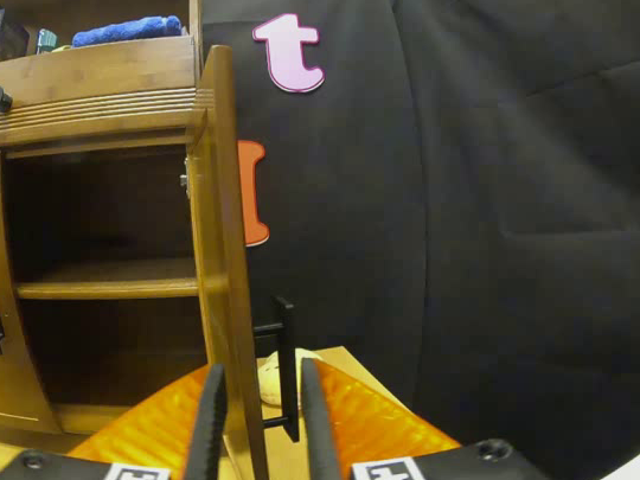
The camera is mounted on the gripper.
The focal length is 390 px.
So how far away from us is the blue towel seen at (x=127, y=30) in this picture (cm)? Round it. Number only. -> 44
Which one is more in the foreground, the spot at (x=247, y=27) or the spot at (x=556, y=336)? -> spot at (x=556, y=336)
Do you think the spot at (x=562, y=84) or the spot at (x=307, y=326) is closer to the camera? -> spot at (x=562, y=84)
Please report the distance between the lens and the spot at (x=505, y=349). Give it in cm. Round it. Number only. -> 91
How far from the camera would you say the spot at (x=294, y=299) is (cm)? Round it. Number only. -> 107
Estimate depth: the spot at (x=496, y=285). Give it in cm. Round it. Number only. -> 95
